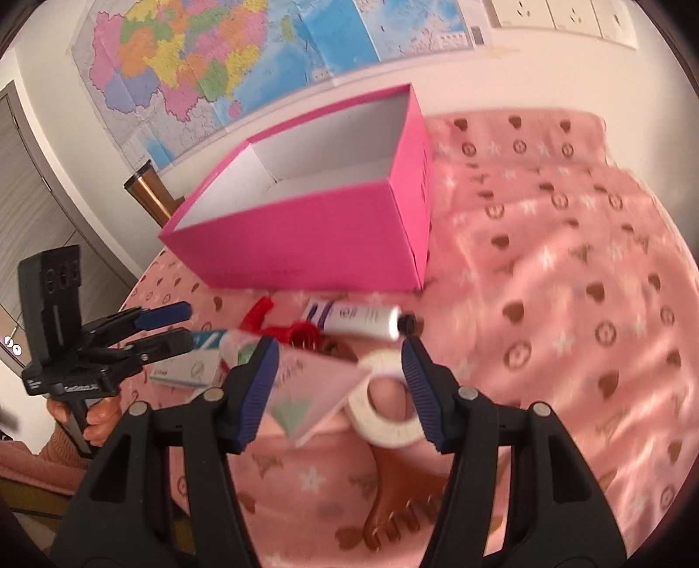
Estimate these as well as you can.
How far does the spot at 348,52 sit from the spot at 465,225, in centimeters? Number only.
29.2
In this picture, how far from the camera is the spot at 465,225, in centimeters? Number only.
23.5
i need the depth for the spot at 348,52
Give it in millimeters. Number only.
284
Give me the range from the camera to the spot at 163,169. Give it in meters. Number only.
0.585
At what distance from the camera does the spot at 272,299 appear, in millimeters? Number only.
279
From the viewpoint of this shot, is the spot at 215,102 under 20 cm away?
no
